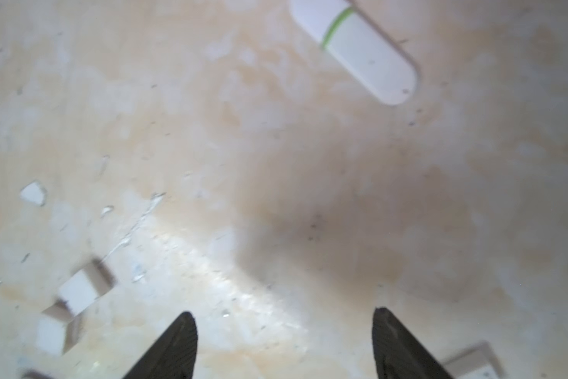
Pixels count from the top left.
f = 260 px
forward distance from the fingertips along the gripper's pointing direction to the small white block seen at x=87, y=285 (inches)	1
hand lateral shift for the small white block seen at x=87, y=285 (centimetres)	left 10
